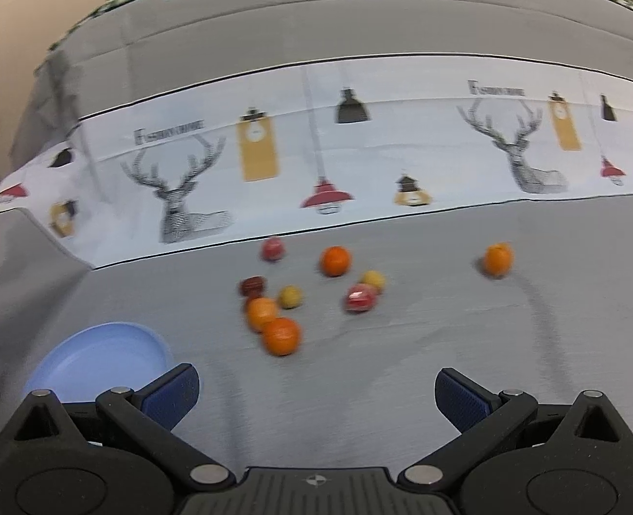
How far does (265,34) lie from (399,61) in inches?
9.50

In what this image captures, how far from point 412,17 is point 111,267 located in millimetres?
685

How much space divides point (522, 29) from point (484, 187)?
1.267ft

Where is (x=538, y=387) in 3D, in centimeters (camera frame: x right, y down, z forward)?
(20.5, 11.6, 27.4)

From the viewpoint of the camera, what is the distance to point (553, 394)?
0.862 feet

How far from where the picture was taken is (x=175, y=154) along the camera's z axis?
59.6 cm

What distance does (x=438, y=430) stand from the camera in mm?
260

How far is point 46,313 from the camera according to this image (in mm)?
404

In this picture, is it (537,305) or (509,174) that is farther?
(509,174)

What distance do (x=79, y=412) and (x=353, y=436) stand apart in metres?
0.24

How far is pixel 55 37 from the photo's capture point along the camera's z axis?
0.62 metres

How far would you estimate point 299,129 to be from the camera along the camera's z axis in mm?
591

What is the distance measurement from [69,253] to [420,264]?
531mm

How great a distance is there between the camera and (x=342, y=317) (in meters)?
0.39

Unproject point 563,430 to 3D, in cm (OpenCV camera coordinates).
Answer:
(5.5, 3.7, 6.0)

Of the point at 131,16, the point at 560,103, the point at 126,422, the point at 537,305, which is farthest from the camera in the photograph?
the point at 560,103

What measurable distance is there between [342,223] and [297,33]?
356 millimetres

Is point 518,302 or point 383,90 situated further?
point 383,90

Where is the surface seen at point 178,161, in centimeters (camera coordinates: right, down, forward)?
(-24.4, -17.2, 59.8)

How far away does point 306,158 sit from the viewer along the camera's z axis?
59.2 centimetres

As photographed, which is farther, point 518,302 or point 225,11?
point 225,11

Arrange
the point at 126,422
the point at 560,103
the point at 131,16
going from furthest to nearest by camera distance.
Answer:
the point at 560,103 → the point at 131,16 → the point at 126,422

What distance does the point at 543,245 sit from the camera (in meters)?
0.44
